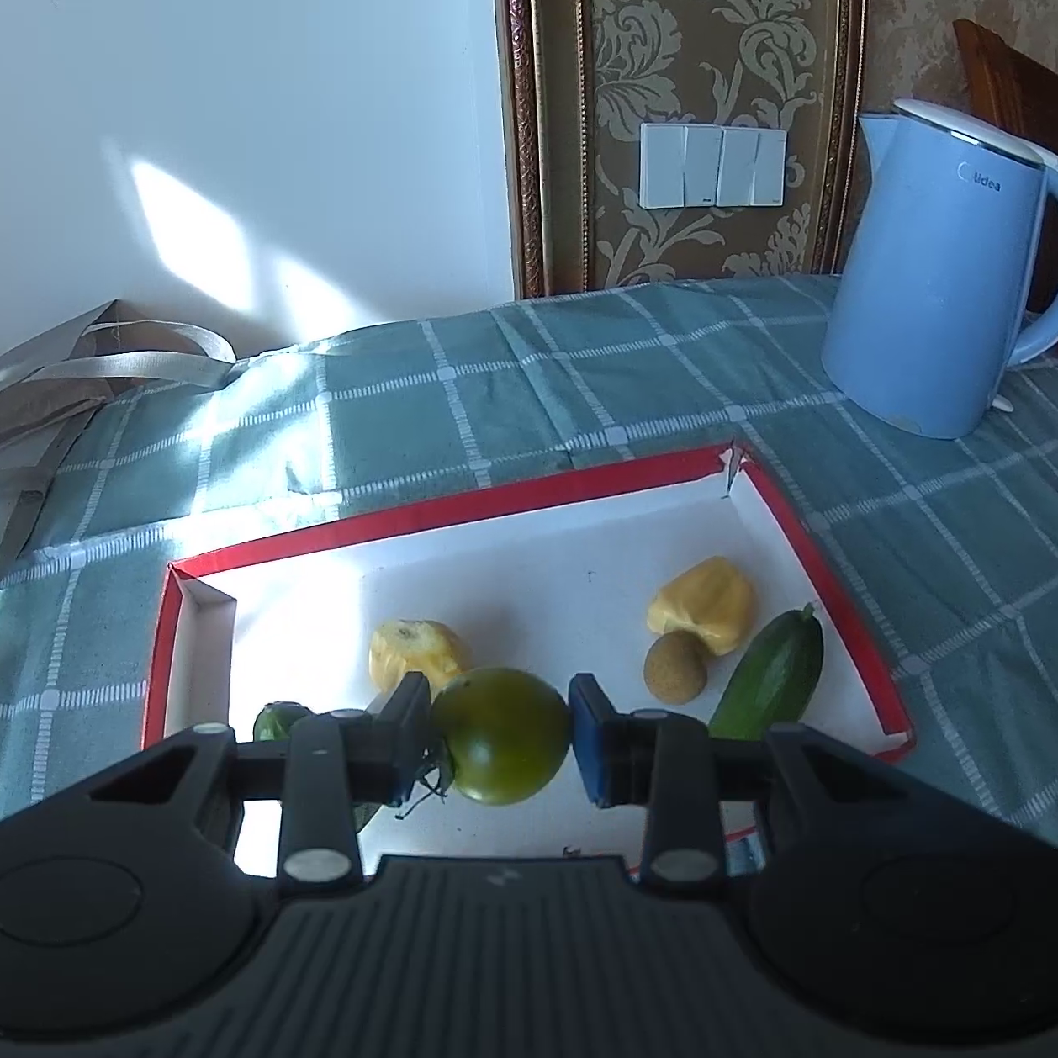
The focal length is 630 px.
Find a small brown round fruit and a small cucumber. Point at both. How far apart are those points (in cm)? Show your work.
Small brown round fruit: at (674, 666), depth ≈ 25.4 cm
Small cucumber: at (772, 685), depth ≈ 20.7 cm
Difference across the image ≈ 2.5 cm
Depth difference = 25.4 - 20.7 = 4.7 cm
Distance = √(difference across the image² + depth difference²) = √(2.5² + 4.7²) = 5.3 cm
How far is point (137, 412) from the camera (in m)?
0.45
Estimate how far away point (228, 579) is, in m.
0.31
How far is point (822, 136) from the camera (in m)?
0.52
